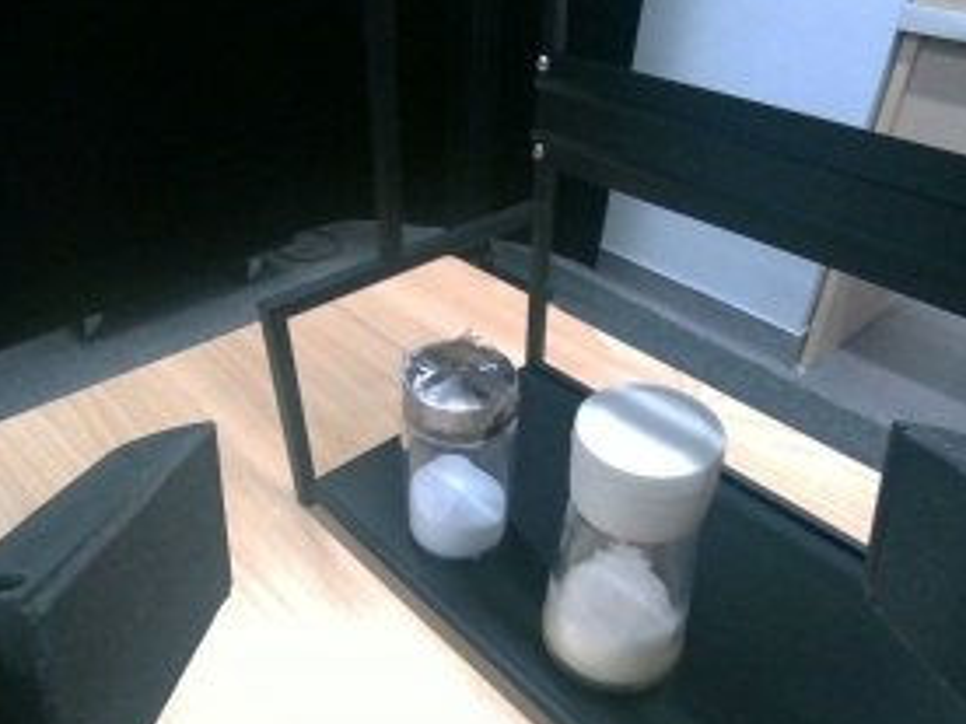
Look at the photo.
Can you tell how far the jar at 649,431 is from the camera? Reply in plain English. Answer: The estimated depth of the jar at 649,431 from the camera is 282 millimeters.
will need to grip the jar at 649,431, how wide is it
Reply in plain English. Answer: A grasp on the jar at 649,431 requires a jaw opening of about 52 millimeters.
